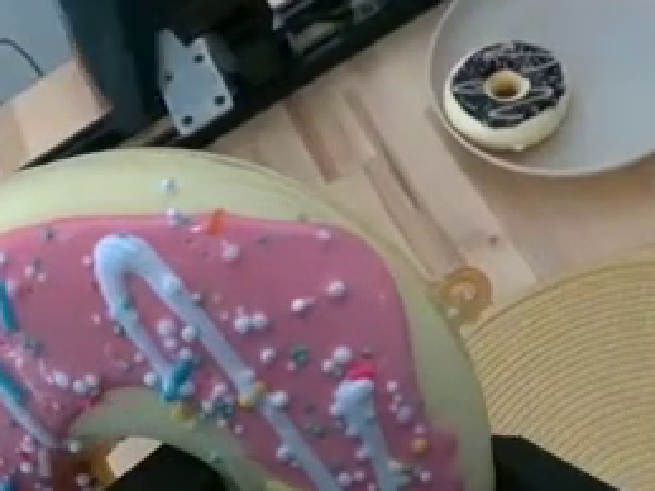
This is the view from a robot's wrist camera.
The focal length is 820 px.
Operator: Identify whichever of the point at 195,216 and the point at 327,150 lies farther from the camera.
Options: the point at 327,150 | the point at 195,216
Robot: the point at 327,150
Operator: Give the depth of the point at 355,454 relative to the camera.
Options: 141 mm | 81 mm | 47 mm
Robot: 81 mm
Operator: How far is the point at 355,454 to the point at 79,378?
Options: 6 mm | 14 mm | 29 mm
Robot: 29 mm
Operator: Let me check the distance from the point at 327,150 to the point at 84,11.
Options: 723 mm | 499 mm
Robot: 499 mm
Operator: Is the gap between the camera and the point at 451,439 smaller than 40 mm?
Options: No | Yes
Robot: No
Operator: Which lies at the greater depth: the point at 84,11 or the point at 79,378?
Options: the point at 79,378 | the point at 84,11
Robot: the point at 84,11
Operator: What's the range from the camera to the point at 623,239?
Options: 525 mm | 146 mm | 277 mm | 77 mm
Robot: 525 mm
